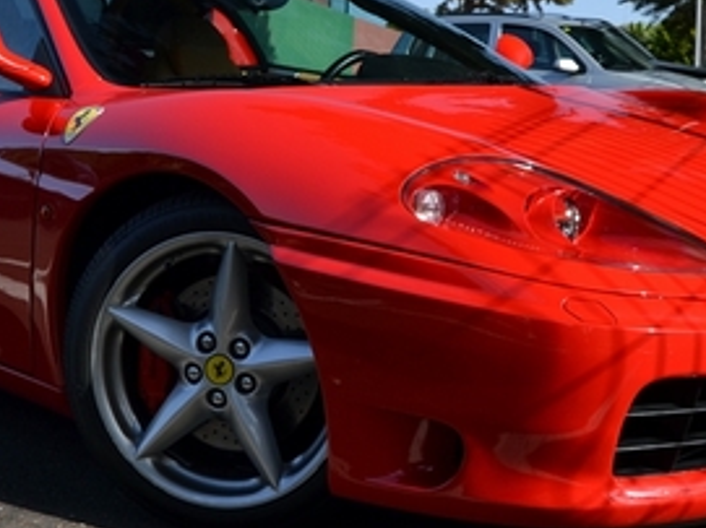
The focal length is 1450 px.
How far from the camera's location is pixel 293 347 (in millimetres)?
2589

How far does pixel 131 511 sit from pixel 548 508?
3.12 ft

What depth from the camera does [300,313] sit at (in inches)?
97.8

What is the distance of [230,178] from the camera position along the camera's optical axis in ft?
8.54

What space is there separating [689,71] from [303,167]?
11825 millimetres

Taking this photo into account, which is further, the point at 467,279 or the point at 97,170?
the point at 97,170

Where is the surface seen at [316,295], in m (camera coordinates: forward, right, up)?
(2.45, -0.06, -0.05)

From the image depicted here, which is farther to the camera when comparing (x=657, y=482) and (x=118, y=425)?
(x=118, y=425)

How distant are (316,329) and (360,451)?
22 cm

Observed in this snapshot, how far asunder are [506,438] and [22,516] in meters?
1.07

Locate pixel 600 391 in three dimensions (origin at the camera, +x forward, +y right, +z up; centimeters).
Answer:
(224, 38, -19)

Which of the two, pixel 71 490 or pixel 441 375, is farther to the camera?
pixel 71 490

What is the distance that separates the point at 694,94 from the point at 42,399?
1908 millimetres

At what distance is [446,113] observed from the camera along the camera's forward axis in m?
2.88

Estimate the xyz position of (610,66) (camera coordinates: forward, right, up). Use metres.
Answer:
(12.91, 2.30, 1.76)

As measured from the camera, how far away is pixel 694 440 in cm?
237

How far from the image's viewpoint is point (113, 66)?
3134 millimetres

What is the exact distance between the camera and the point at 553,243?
2.38 metres

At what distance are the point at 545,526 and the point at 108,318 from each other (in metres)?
0.94

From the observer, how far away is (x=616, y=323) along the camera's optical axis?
88.5 inches

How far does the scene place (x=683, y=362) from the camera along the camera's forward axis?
227cm
